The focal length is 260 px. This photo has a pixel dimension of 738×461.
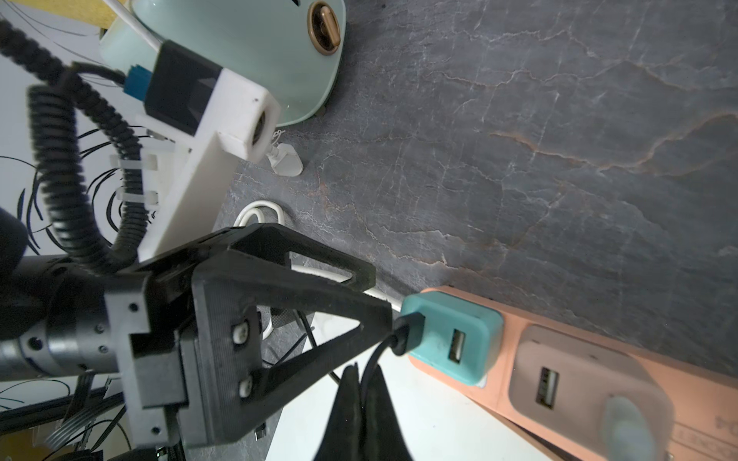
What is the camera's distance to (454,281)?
0.607 feet

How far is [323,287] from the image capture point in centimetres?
10.8

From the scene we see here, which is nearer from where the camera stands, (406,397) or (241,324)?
(241,324)

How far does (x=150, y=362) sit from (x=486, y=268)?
0.591 ft

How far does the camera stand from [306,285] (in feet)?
0.344

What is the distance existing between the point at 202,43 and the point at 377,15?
0.565 ft

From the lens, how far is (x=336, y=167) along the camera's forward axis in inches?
10.65

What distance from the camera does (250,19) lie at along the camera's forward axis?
0.198 metres

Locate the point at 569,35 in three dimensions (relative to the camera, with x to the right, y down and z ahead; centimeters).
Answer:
(13.4, -11.7, 16.6)

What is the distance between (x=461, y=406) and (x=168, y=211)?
0.616 ft

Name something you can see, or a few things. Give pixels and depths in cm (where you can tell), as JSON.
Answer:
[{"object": "teal block", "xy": [451, 335], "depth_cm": 10.9}, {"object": "black cable", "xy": [373, 359]}]

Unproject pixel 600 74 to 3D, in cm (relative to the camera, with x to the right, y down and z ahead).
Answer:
(14.3, -8.6, 15.4)

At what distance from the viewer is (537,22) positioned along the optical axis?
0.582ft

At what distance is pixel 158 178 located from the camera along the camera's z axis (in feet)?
0.407

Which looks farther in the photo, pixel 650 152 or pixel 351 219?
pixel 351 219

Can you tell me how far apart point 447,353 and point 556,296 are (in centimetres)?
9.0

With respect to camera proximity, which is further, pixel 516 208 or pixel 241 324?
pixel 516 208

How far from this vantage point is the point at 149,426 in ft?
0.310
